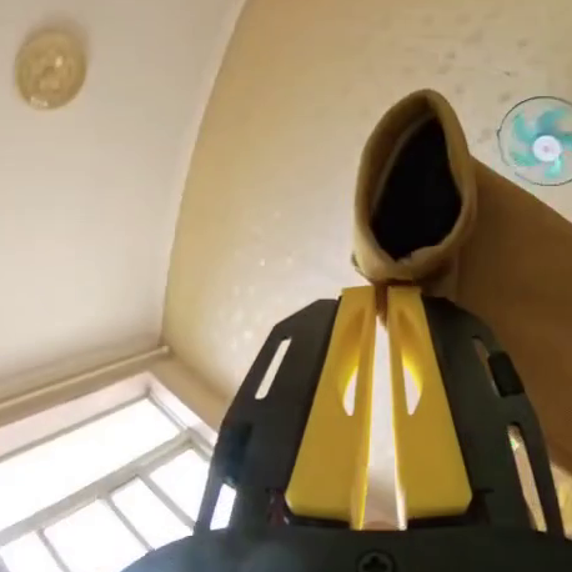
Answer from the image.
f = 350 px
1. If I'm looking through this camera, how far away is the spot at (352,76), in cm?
187.6 centimeters
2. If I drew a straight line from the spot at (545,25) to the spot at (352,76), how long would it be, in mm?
1137 millimeters
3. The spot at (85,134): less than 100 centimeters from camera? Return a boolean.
False
